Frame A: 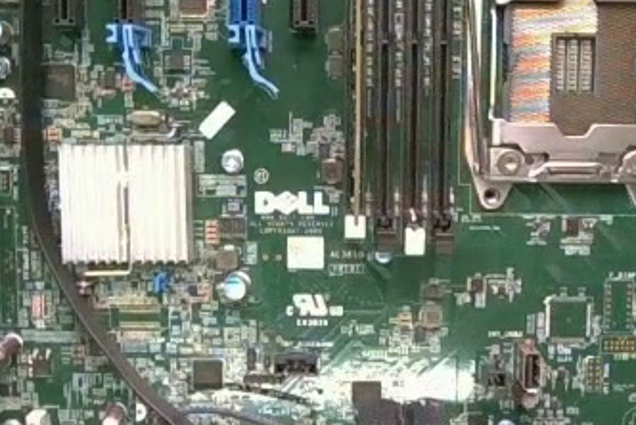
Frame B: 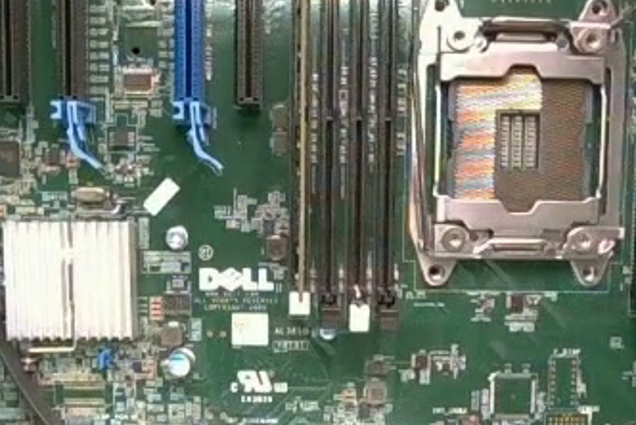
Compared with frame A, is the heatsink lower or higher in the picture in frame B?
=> lower
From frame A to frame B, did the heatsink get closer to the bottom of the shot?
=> yes
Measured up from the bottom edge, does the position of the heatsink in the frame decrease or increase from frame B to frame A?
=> increase
